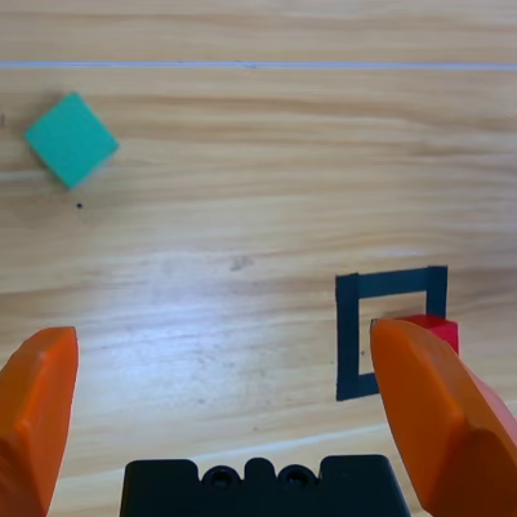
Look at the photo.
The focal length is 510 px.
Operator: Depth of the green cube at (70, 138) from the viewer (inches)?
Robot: 11.6 in
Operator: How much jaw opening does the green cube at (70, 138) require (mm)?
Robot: 41 mm
